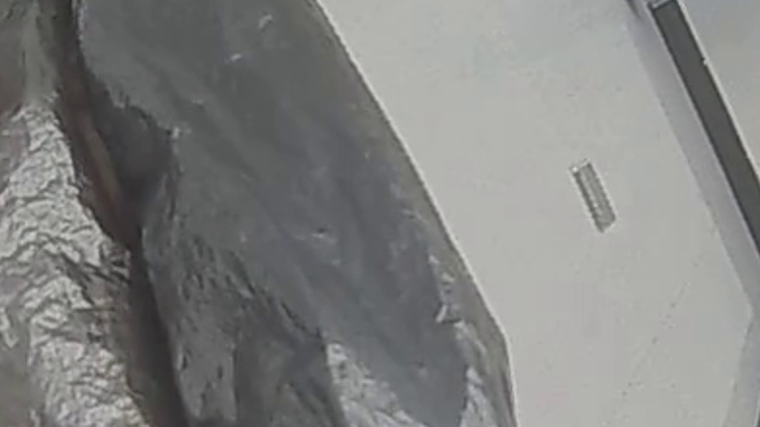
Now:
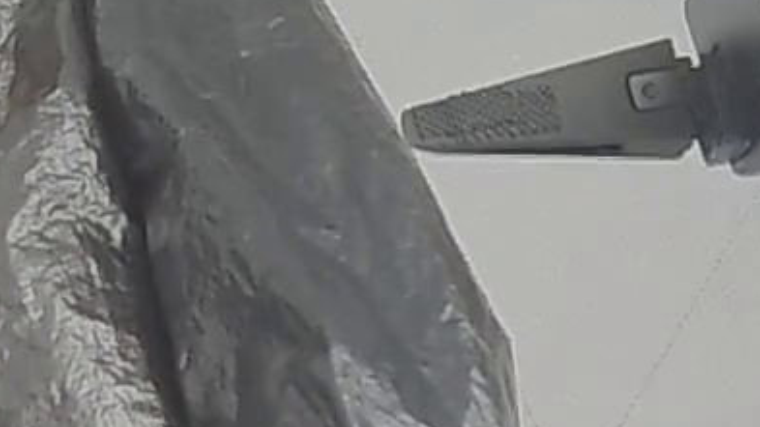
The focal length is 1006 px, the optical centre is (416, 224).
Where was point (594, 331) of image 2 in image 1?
[536, 410]
